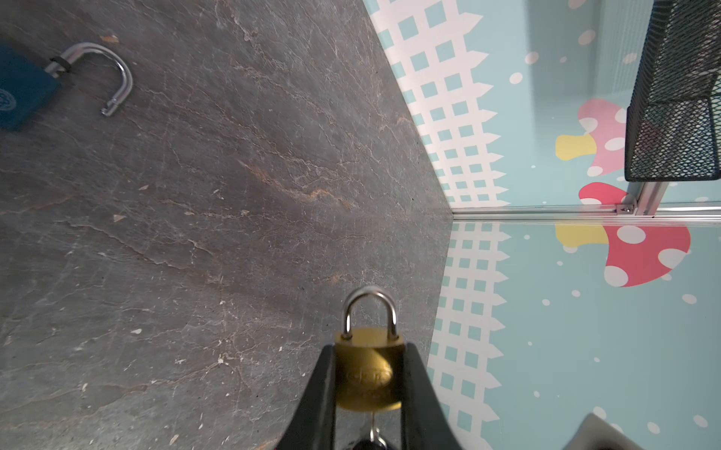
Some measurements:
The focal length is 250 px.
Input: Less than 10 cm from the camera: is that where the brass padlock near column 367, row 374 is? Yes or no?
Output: Yes
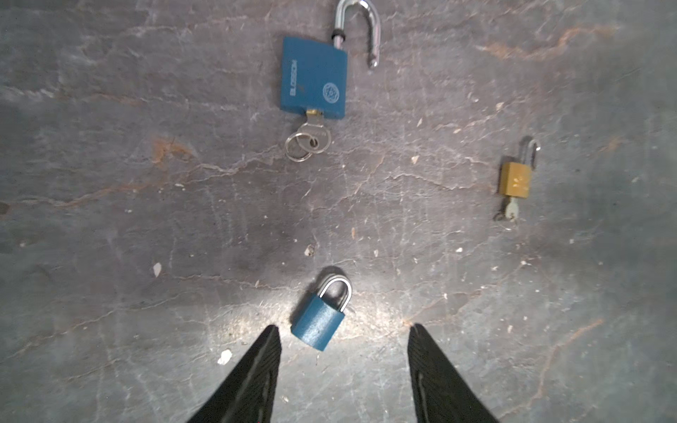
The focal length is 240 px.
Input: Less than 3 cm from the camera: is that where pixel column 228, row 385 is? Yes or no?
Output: No
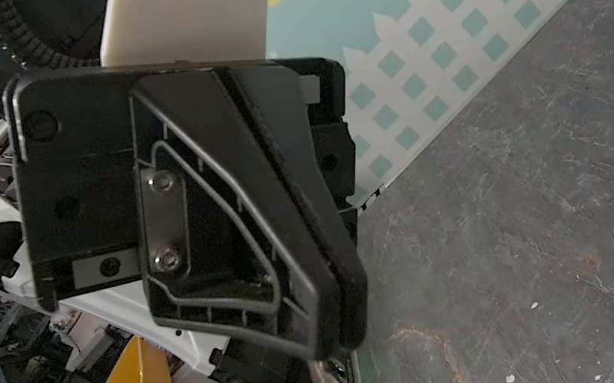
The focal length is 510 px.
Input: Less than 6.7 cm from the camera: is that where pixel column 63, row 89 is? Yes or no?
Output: No
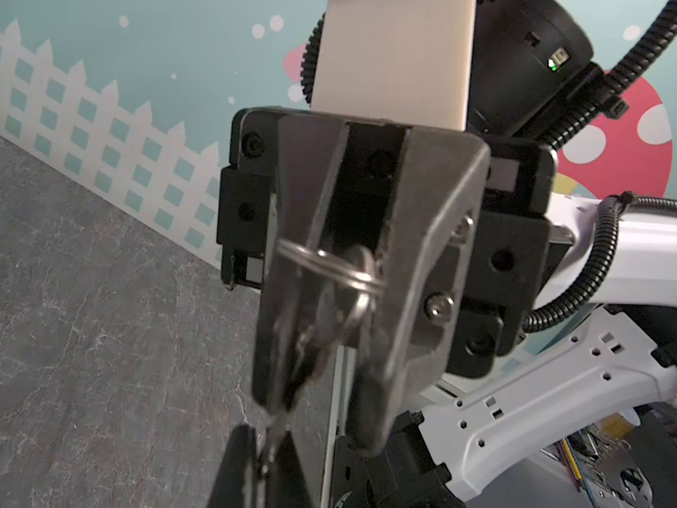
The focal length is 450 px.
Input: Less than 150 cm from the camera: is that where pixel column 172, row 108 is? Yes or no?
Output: Yes
